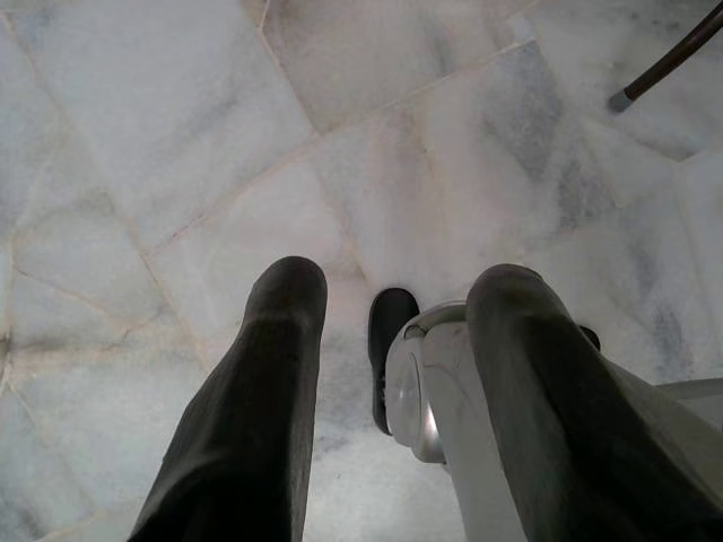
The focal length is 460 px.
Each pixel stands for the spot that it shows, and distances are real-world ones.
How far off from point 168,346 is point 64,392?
0.512ft

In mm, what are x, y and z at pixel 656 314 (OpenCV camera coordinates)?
(419, 60, 647)

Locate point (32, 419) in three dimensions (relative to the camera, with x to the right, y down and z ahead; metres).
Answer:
(-0.452, 0.203, 0.632)

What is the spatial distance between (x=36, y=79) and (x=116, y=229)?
233 millimetres

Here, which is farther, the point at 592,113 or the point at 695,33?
the point at 592,113

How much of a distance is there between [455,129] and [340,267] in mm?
250

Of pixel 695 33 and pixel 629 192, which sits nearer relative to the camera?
pixel 695 33

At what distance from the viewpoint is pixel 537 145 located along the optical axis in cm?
64.3

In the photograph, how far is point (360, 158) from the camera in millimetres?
636

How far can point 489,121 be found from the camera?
0.641 metres

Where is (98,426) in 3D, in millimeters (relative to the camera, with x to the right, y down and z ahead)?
(-361, 212, 632)

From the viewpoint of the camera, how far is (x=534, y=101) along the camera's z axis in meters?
0.643

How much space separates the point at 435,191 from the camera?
0.638 metres

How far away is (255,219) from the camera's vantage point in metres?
0.633

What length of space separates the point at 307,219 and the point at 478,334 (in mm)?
553

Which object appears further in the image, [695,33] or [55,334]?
[55,334]

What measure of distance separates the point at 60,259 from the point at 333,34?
1.601ft

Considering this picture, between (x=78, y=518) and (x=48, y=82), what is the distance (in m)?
0.601

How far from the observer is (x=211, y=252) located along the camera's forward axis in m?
0.633

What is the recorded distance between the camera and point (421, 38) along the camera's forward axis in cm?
64.0

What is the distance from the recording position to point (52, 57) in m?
0.631
